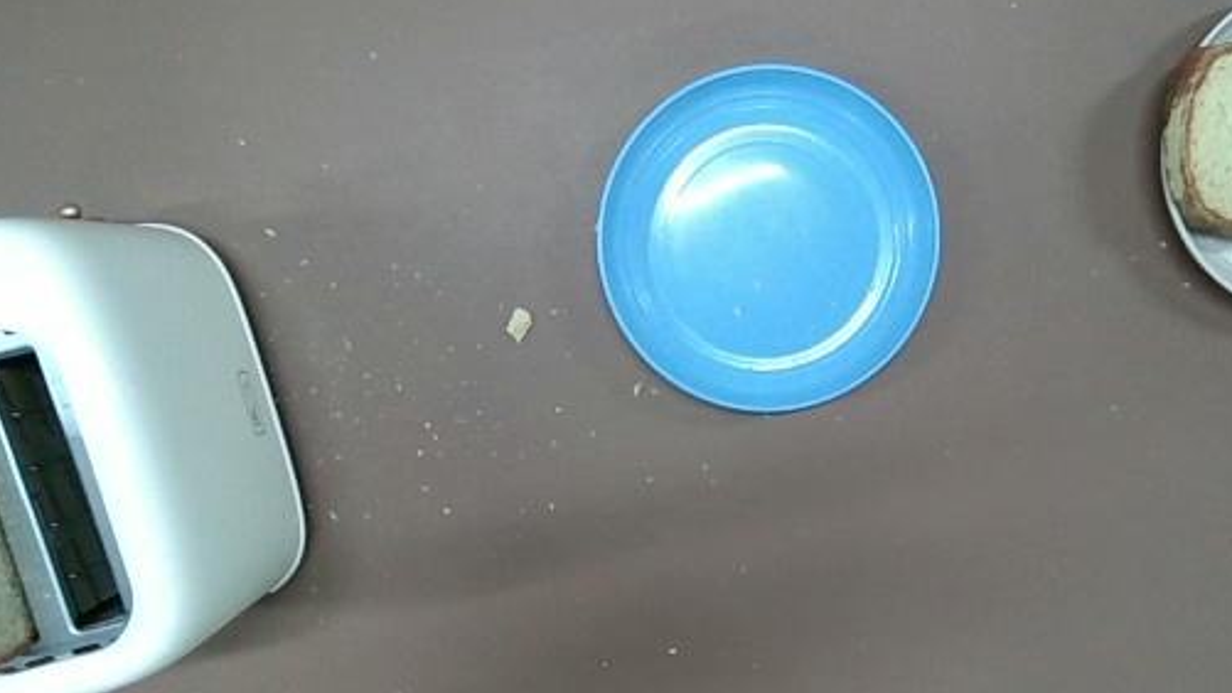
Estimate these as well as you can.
Q: Width of the blue plate please.
Options: 10.5 centimetres | 37.2 centimetres | 19.8 centimetres
A: 19.8 centimetres
Q: Which has the lower depth value, the blue plate or the toaster?
Options: the toaster | the blue plate
A: the toaster
